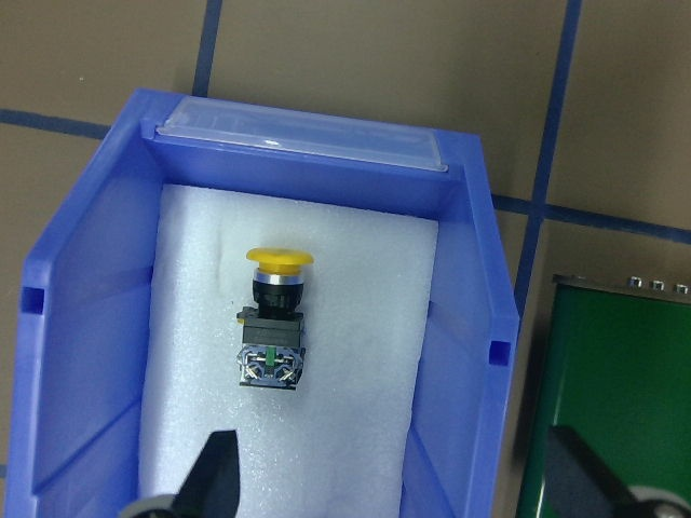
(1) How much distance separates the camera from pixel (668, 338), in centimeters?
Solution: 28.0 centimeters
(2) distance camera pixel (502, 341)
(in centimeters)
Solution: 20.7 centimeters
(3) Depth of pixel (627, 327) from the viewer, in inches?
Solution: 11.0 inches
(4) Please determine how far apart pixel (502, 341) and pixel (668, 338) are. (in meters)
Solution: 0.138 meters
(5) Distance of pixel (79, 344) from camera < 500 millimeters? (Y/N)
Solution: Y
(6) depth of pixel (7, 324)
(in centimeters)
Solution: 33.0 centimeters
